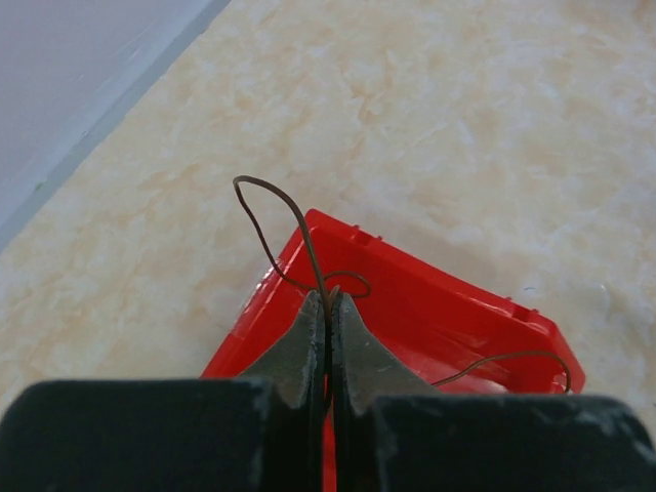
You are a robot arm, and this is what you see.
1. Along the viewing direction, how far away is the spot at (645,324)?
11.4in
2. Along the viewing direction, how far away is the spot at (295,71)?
15.1in
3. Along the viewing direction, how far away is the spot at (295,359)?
3.5in
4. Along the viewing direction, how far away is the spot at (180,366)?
11.6in
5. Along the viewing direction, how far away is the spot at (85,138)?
14.5in
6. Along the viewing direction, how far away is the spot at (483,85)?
14.5in
